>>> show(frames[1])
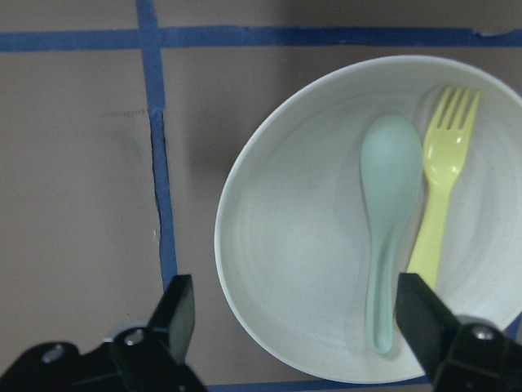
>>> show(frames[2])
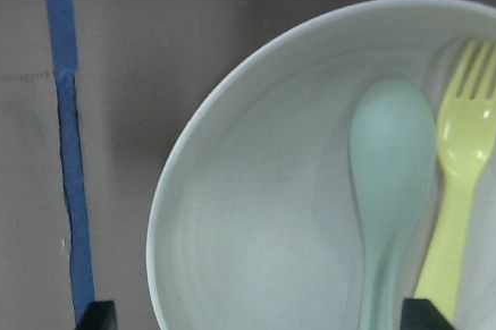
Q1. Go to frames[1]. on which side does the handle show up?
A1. right

